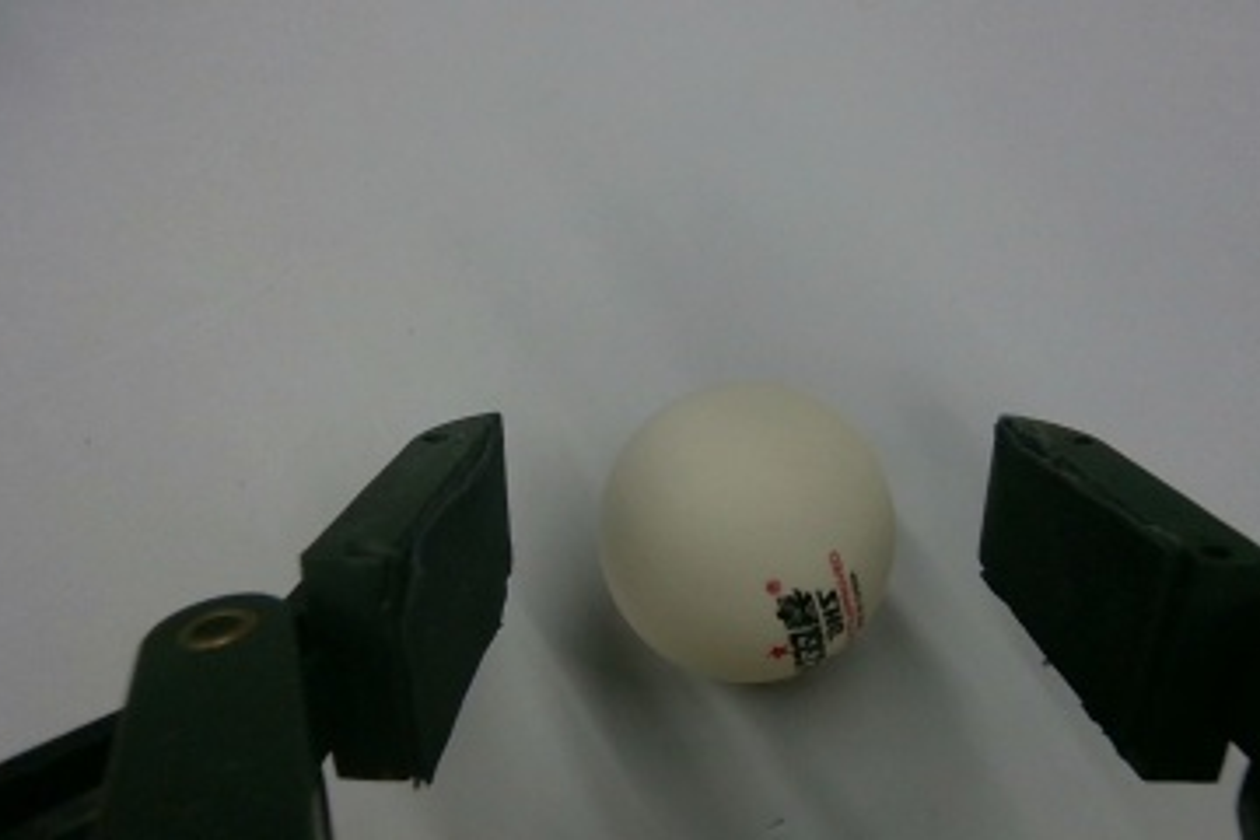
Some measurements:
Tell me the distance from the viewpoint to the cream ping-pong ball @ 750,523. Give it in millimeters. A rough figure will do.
approximately 86 mm
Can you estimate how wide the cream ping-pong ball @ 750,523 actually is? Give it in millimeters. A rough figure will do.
approximately 36 mm
